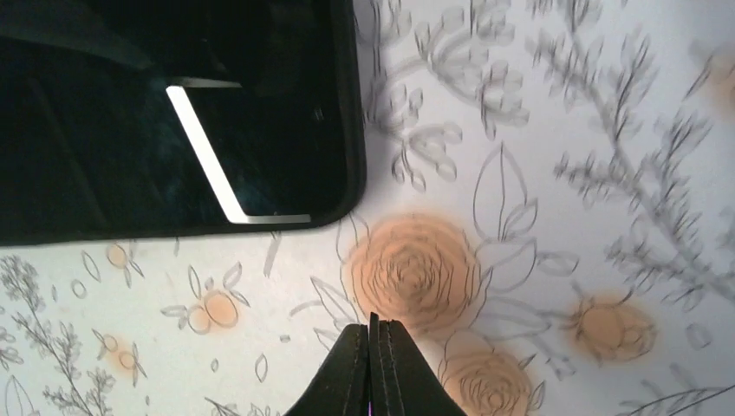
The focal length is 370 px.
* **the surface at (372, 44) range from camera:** 10 centimetres
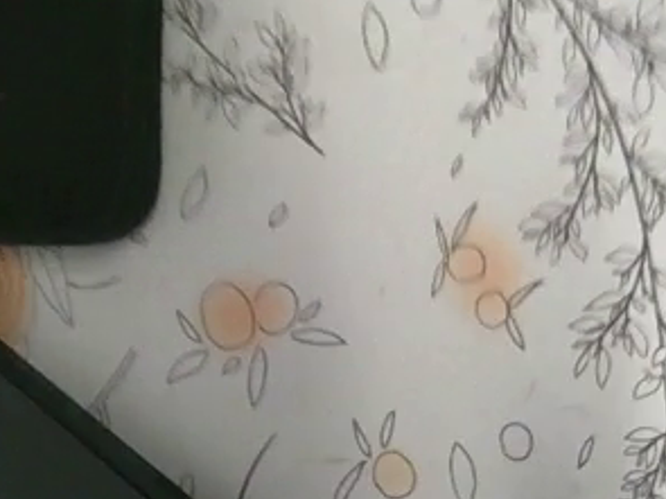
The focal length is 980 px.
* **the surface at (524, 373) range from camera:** 17 centimetres
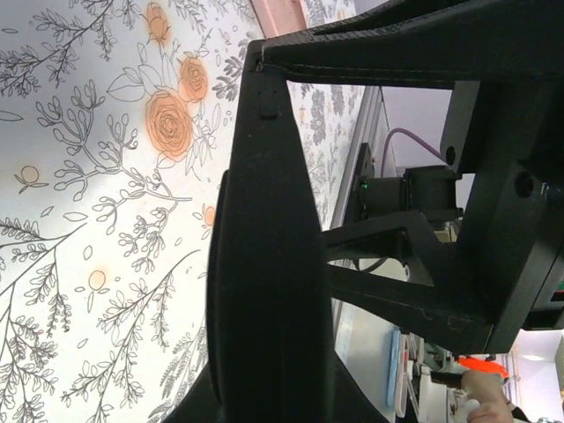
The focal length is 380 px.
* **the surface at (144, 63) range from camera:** 20 centimetres
